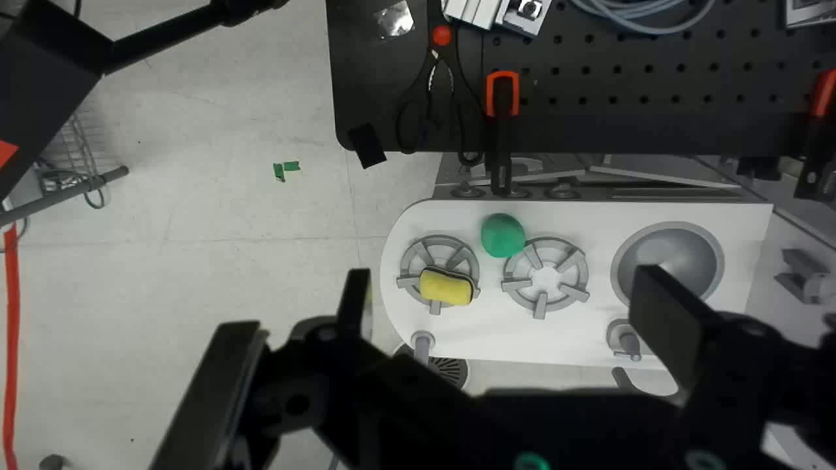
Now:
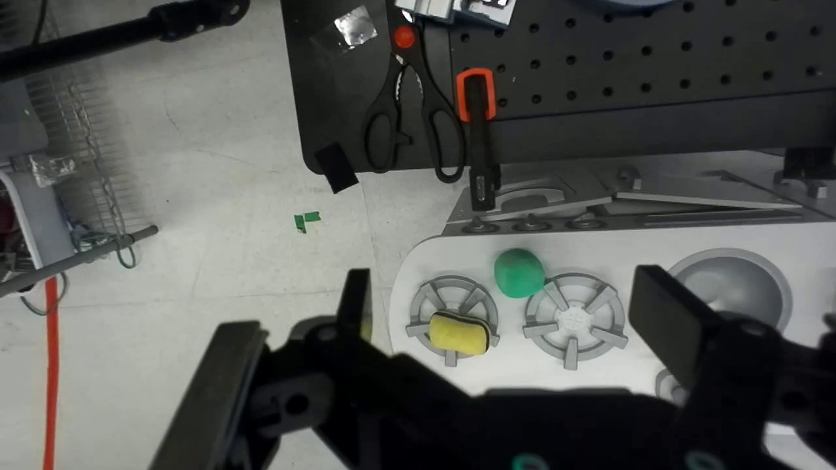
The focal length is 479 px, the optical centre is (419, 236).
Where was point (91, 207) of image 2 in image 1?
[58, 145]
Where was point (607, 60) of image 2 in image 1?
[616, 73]
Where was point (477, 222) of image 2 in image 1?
[465, 186]
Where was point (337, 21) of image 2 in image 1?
[378, 12]
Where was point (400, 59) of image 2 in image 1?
[435, 53]
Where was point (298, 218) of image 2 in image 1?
[277, 166]
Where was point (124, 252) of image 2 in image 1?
[93, 192]
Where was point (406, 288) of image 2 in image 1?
[398, 244]
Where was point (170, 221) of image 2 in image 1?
[142, 163]
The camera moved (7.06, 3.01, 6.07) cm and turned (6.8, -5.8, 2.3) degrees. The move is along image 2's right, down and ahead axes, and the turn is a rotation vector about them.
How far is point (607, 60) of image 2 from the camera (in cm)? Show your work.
In image 1: (616, 73)
Lens distortion: small
Corrected for the turn = (616, 73) rotated by (-6.8, 5.8, -2.3) degrees = (662, 119)
Parallax in y = 119 − 60 = 59 px
Pixels from centre = 119 − 236 = -117 px
Depth = (focal length × move down − pixels from centre × move ahead) / parallax = (479 × 3.01 − (-117) × 6.07) / 59 = (1441.79 − (-710.19)) / 59 = 2151.98 / 59 = 36.5 cm
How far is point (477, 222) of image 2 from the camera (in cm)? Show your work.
In image 1: (465, 186)
Lens distortion: small
Corrected for the turn = (465, 186) rotated by (-6.8, 5.8, -2.3) degrees = (513, 240)
Parallax in x = 513 − 477 = 36 px
Pixels from centre = 513 − 419 = 94 px
Depth = (focal length × move right − pixels from centre × move ahead) / parallax = (479 × 7.06 − 94 × 6.07) / 36 = (3381.74 − 570.58) / 36 = 2811.16 / 36 = 78.1 cm
